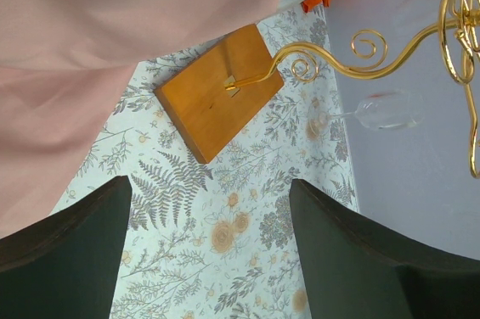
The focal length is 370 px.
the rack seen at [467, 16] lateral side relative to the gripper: right
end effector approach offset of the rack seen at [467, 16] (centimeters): 18
